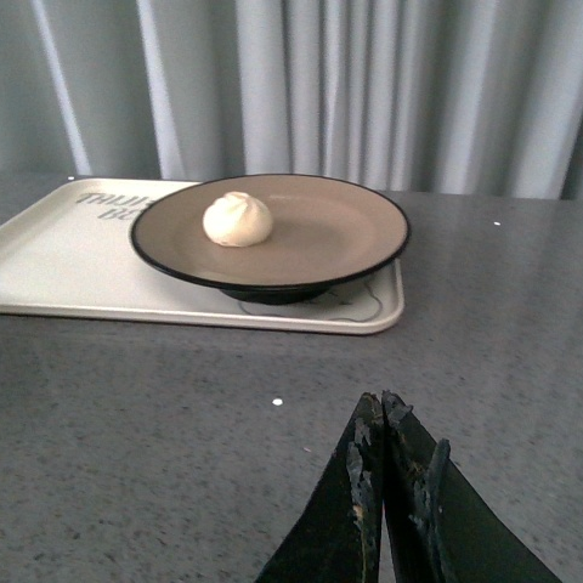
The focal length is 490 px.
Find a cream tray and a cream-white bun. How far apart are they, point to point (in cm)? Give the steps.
Cream tray: pixel (38, 254), depth: about 45.4 cm
Cream-white bun: pixel (239, 220), depth: about 40.2 cm
Difference across the image: about 20.2 cm
Depth difference = 45.4 - 40.2 = 5.2 cm
Distance = sqrt(difference across the image^2 + depth difference^2) = sqrt(20.2^2 + 5.2^2) = 20.9 cm
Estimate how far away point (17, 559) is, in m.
0.21
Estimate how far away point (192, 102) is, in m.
0.58
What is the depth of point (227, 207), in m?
0.41
